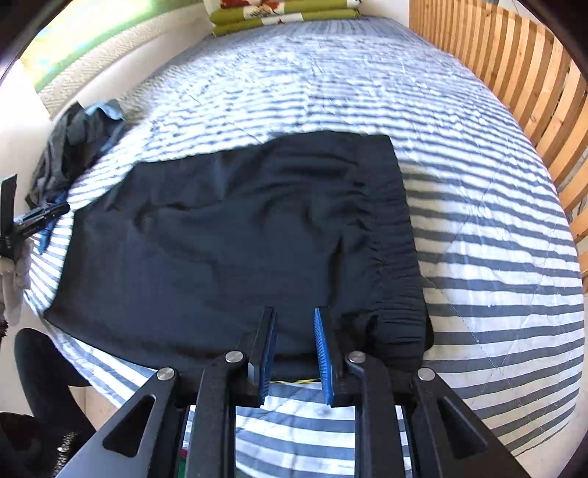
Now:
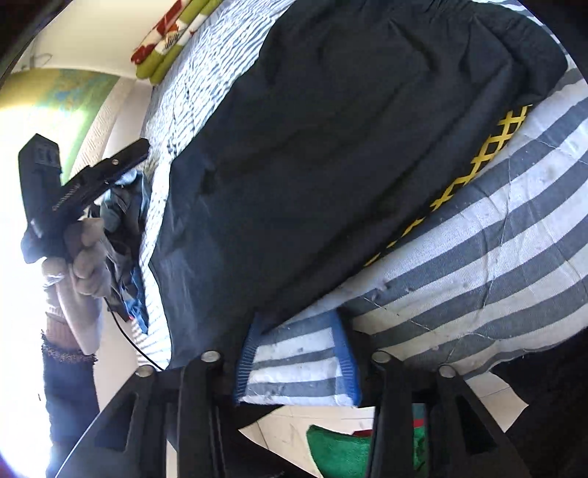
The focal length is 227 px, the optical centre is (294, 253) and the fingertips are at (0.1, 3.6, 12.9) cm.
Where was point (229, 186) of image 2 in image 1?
[148, 244]
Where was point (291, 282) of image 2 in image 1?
[137, 343]
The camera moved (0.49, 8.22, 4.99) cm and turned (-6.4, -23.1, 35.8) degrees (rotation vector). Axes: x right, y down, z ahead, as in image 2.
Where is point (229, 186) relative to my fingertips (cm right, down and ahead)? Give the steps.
Match in image 1: (148, 244)
Lens distortion: too large to triangulate
Depth by eye: about 17.9 cm
Right of the camera: about -5.5 cm
Down from the camera: about -5.6 cm
Offset = (right, down, depth) - fingertips = (-5.5, -5.6, 17.9) - (0.1, 3.6, 12.9) = (-5.6, -9.2, 5.0) cm
Between the fingers? no
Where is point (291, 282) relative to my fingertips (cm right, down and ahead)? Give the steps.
Match in image 1: (137, 343)
Lens distortion: too large to triangulate
Depth by eye: about 13.8 cm
Right of the camera = (x - centre x) * depth / focal length = (291 - 294) * 13.8 / 227 = -0.2 cm
Down from the camera = (y - centre y) * depth / focal length = (282 - 253) * 13.8 / 227 = 1.8 cm
Offset = (right, down, depth) - fingertips = (-0.2, 1.8, 13.8) - (0.1, 3.6, 12.9) = (-0.3, -1.8, 0.9) cm
Between the fingers? maybe
